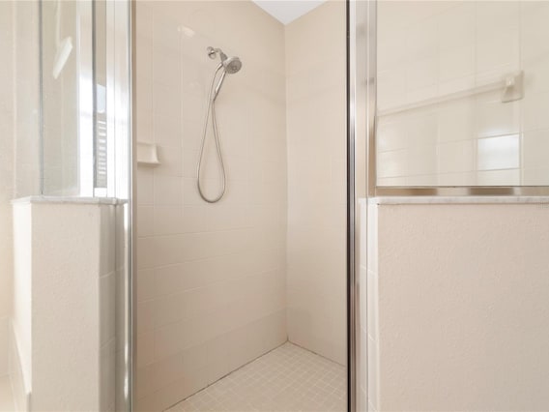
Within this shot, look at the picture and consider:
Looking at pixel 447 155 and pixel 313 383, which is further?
pixel 313 383

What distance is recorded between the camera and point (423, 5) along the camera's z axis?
3.71ft

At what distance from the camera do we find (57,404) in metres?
0.59

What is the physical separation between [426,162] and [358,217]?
1.75ft

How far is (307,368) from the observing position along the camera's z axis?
1431 millimetres

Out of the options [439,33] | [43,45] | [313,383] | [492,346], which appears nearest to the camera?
[492,346]

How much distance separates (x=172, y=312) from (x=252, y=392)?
0.55 m

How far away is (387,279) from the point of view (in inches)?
22.0

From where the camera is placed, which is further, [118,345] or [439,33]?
[439,33]

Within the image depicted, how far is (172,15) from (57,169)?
864 millimetres

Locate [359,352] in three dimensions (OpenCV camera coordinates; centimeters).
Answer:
(20, 34, 62)

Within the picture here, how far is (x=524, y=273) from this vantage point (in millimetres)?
559

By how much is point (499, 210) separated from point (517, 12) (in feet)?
2.83

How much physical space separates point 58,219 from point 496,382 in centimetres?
101

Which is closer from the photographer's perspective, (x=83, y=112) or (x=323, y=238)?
(x=83, y=112)

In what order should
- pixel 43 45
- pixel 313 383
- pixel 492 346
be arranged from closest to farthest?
pixel 492 346 → pixel 43 45 → pixel 313 383

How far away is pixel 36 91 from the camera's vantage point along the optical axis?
36.1 inches

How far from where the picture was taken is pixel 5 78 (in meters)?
0.87

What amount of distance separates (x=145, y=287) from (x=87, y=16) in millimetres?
986

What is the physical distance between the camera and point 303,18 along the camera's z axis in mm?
1661

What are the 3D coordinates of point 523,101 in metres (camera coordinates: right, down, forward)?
(0.80, -0.34, 0.89)

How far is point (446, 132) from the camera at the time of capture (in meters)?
1.00

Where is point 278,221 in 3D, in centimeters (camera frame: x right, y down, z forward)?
(2, 10, 171)
